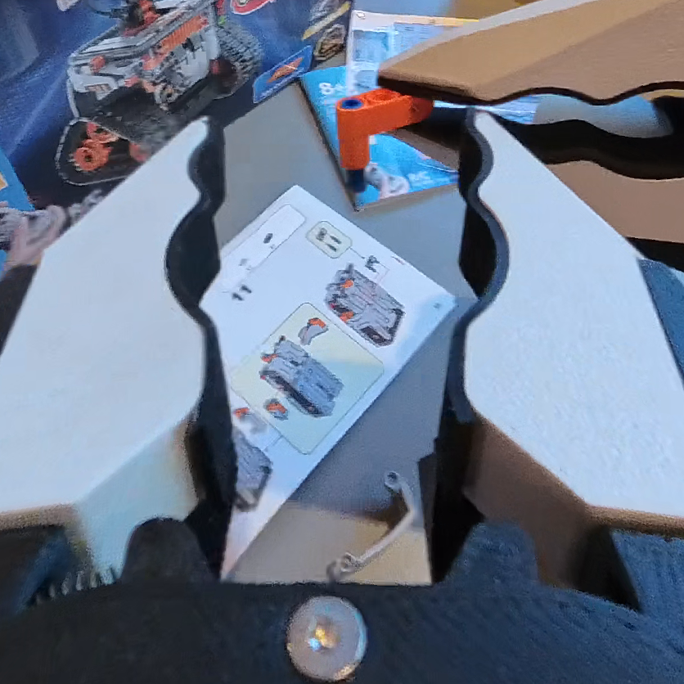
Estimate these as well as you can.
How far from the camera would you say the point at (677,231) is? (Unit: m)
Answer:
0.155 m
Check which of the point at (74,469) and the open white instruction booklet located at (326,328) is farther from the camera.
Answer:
the open white instruction booklet located at (326,328)
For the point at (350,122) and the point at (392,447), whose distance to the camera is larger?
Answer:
the point at (392,447)
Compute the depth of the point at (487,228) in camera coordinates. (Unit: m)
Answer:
0.098 m
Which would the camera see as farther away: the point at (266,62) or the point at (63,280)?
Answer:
the point at (266,62)
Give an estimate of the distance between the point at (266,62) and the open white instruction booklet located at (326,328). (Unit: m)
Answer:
0.180 m
